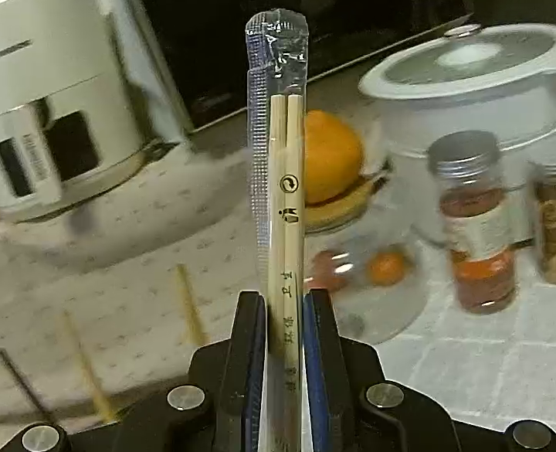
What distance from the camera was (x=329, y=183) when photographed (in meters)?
0.366

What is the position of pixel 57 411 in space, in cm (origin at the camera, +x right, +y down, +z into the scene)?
(-30.5, 26.4, 57.9)

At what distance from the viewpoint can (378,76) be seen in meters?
0.467

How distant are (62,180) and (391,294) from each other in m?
0.400

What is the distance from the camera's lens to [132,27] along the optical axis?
0.538 m

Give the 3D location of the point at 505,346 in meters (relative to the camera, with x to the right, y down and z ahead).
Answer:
(0.179, 0.099, 0.339)

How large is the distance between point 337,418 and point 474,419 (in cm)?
27.8

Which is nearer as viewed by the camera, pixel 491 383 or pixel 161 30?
pixel 491 383

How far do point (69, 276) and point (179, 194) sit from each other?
18.2 cm

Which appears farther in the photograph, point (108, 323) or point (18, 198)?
point (108, 323)

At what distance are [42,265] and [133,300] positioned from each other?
129 millimetres

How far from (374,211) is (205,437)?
33.7 centimetres

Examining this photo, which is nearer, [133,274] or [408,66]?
[408,66]

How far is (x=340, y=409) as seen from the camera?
0.251ft

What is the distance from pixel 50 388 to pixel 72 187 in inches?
10.89

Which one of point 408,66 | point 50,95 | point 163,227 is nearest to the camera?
point 408,66

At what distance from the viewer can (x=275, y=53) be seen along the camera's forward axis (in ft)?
0.409

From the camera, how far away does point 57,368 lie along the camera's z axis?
576 mm

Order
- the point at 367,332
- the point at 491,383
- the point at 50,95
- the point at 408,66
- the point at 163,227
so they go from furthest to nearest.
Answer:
the point at 163,227 → the point at 50,95 → the point at 408,66 → the point at 367,332 → the point at 491,383

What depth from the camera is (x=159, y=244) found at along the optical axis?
23.70 inches

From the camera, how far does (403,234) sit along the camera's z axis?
446mm

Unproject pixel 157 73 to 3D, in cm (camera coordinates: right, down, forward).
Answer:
(-13.6, -16.9, 50.5)

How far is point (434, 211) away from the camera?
1.463 feet
